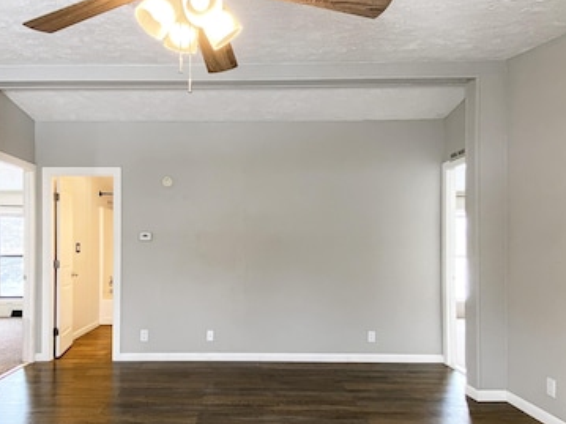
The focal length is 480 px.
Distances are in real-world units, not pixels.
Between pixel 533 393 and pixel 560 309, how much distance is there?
0.71 metres

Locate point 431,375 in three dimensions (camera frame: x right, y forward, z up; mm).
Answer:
(1404, 4671, -1592)

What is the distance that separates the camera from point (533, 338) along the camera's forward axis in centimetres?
365

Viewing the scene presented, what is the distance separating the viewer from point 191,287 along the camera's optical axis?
5.02m

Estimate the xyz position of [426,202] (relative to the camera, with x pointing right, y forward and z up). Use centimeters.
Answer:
(149, 529, 8)

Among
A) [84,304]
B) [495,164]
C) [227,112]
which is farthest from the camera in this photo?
[84,304]

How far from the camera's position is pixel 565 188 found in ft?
11.2

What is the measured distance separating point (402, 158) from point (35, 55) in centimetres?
364

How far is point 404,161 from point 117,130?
3.07 m

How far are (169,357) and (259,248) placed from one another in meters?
1.52

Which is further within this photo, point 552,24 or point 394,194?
point 394,194

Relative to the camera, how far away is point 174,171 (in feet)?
16.7

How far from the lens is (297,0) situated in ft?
6.21

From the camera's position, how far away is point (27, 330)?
4.79 m

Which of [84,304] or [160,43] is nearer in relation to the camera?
[160,43]

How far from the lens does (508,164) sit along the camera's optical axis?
404cm

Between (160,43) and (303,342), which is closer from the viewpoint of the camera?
(160,43)

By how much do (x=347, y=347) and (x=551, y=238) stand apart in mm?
2323

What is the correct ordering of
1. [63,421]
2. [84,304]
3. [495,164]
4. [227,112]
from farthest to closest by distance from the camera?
[84,304]
[227,112]
[495,164]
[63,421]

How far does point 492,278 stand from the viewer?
156 inches

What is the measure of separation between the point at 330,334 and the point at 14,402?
3.07 metres

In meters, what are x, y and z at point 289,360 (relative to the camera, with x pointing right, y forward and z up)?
(0.05, 5.03, -1.59)

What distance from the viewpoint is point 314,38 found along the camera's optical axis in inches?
132
